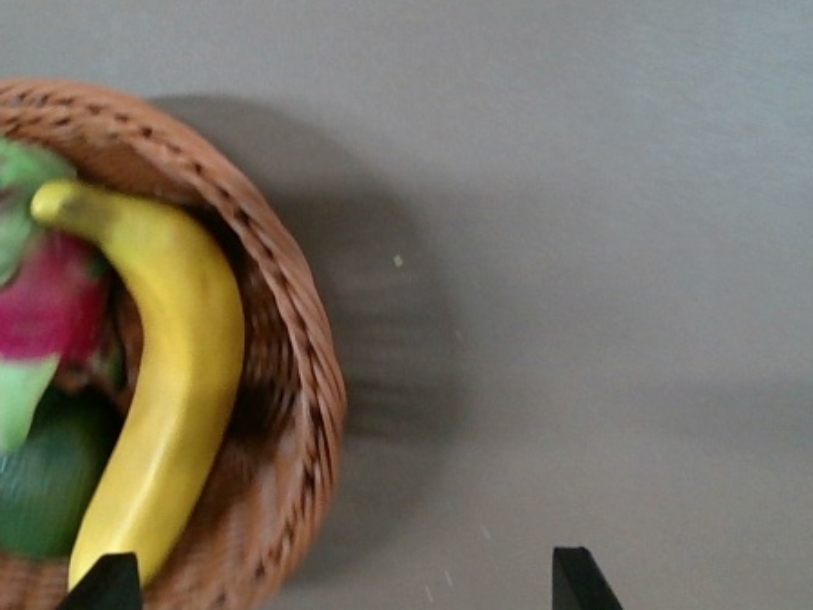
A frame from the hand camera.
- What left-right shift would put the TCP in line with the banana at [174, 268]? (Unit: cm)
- Approximately 7.2 cm to the left.
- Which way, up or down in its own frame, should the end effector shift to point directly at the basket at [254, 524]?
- Go down.
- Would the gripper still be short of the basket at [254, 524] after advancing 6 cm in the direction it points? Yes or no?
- Yes.
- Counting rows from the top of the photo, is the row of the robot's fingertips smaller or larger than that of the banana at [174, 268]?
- The row number is larger for the robot's fingertips.
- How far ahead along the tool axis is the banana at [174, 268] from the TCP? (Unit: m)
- Still 0.114 m.
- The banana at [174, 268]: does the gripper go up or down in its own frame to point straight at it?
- Move up.
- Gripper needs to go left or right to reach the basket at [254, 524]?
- Left!
